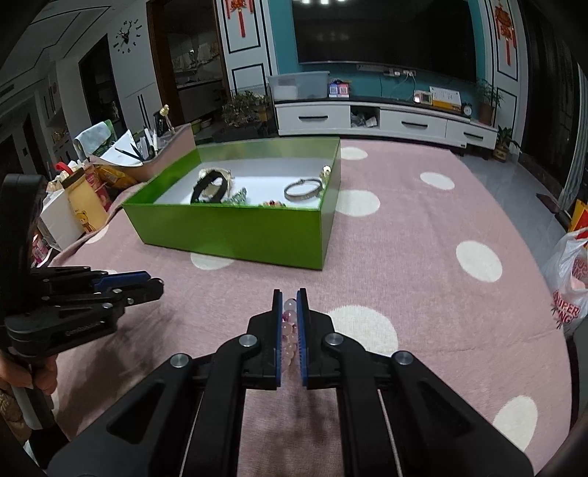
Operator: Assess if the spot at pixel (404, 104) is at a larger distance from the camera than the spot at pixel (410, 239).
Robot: yep
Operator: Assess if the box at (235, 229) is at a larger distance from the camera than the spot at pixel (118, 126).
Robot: nope
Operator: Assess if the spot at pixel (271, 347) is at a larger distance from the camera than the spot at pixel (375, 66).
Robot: nope
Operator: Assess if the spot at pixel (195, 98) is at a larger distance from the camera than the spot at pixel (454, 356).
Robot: yep
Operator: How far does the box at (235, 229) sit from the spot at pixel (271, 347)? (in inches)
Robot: 6.2
